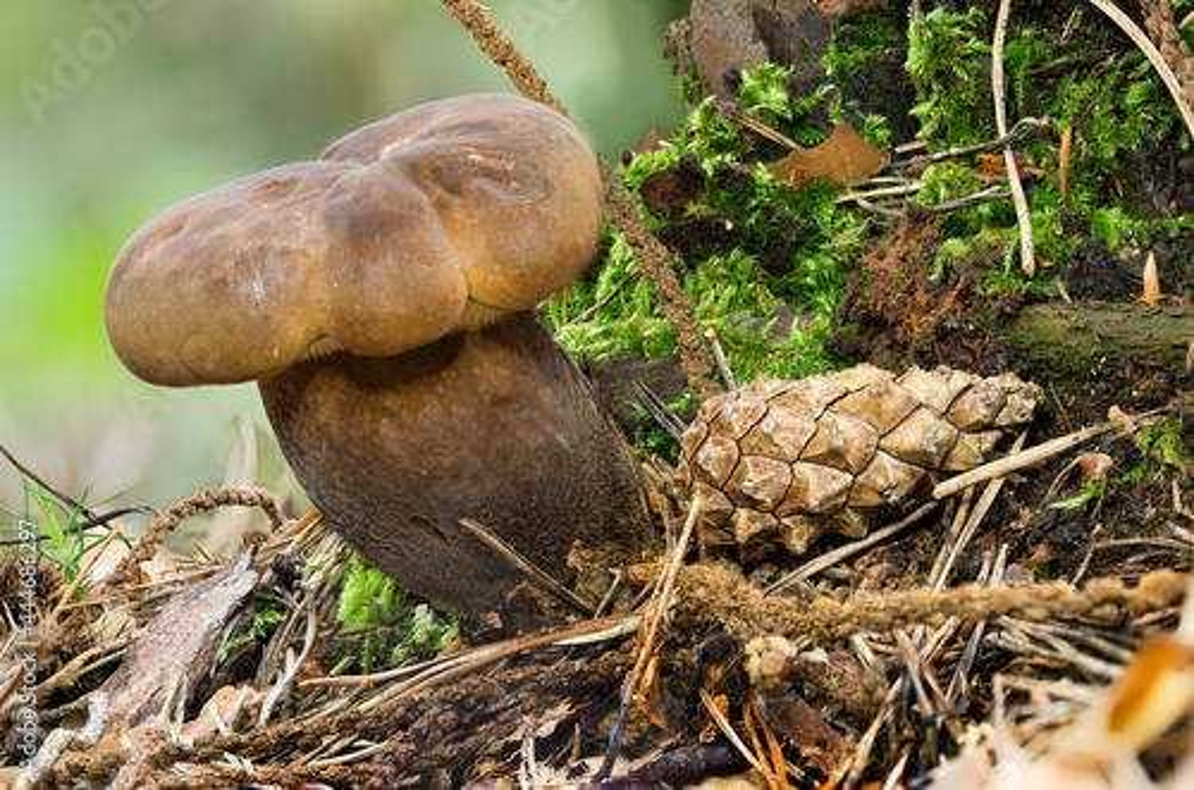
Q: What depth would a depth sensor at the camera report for the mushroom stem at pixel [457, 457] (millimeters)?
A: 164 millimetres
Q: In terms of depth, which comes first from the camera: the dead leaf at pixel [832, 161] or the brown mushroom cap at pixel [359, 247]?
A: the brown mushroom cap
Q: Work out how far the surface at [634, 125] is from the camera's viewpoint. Report lengths in millimeters.
A: 273 millimetres
Q: What's the camera depth reading for the pine cone at pixel [836, 447] (millimeters)?
A: 160 millimetres
Q: What's the camera's distance to the surface at [388, 647] (millimeters)?
A: 198 millimetres
